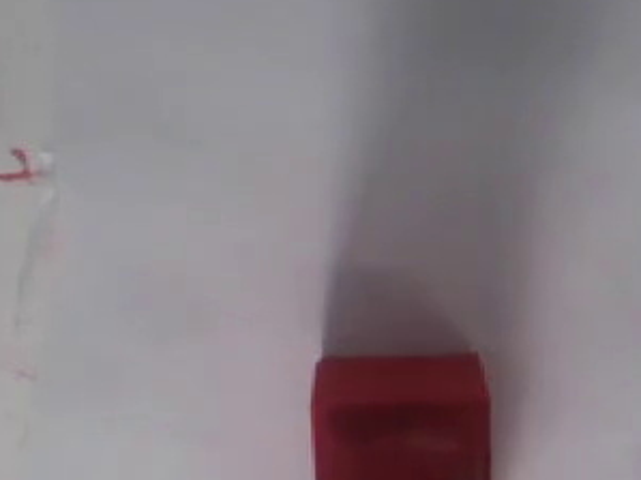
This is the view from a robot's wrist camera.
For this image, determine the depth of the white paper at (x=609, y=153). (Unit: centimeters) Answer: Close to 12.3 centimeters.
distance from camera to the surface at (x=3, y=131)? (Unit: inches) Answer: Looks like 5.0 inches.
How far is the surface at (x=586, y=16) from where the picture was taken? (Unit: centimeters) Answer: Maybe 12.0 centimeters.
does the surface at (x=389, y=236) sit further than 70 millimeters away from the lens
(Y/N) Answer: Y
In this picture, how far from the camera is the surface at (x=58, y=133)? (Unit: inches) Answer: I'd estimate 5.0 inches.
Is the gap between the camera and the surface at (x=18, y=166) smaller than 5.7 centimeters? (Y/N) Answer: N
